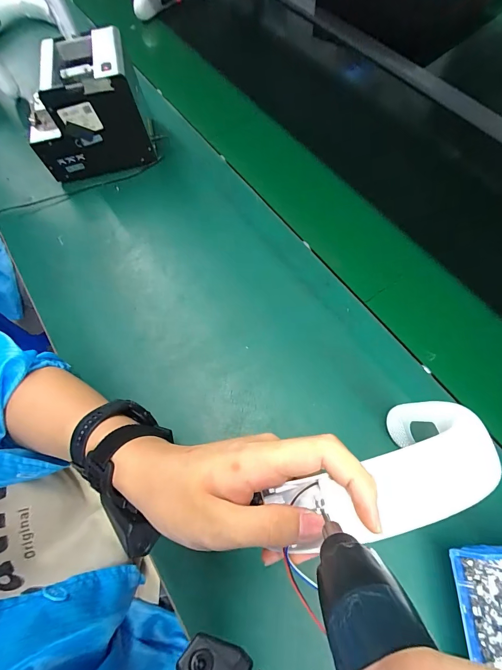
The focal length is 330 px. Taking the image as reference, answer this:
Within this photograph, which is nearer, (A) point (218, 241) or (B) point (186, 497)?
(B) point (186, 497)

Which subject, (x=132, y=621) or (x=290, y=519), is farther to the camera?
(x=132, y=621)

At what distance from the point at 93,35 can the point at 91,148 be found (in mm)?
156

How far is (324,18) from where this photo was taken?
779 millimetres

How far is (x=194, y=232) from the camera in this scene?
0.564 meters

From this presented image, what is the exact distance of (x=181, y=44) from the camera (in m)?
0.785

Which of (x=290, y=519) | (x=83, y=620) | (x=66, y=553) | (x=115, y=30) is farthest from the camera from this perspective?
(x=115, y=30)

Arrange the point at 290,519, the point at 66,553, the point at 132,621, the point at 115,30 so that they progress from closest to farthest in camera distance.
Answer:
1. the point at 290,519
2. the point at 66,553
3. the point at 132,621
4. the point at 115,30

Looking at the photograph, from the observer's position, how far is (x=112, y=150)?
55.3 centimetres

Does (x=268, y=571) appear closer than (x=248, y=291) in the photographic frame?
Yes

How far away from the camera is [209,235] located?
55.5 cm

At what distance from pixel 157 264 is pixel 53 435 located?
287 mm

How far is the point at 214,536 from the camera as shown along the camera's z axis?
0.615 ft

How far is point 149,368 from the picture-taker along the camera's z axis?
0.450 m

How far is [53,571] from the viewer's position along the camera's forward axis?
12.36 inches

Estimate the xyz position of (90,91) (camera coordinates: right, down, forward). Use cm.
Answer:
(-23.0, -34.9, 46.7)

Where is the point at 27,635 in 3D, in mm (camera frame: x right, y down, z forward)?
(-159, 213, 230)

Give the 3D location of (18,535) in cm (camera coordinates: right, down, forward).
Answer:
(-22.2, 19.2, 31.1)

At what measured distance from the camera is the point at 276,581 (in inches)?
13.20

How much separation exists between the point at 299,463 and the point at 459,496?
9.7 cm

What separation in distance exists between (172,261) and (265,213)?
172 millimetres

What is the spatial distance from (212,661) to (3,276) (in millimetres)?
890

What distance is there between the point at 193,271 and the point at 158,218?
0.133 metres
